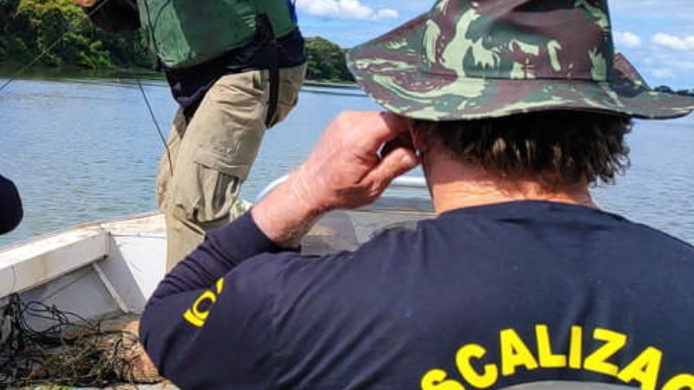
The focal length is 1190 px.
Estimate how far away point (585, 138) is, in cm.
176.8
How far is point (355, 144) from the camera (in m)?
1.881
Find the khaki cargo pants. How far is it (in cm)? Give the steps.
Position in the image: (217, 155)
Opposite edges: (167, 268), (264, 69)
Apparent size = √((264 − 167)² + (268 − 69)²) = 221 px
True size ≈ 59.0 cm
Depth = focal length × true size ÷ apparent size = 1190 × 59.0 ÷ 221 = 317.7 cm
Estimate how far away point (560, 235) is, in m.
1.722
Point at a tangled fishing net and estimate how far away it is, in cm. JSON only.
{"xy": [60, 351], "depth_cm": 345.6}
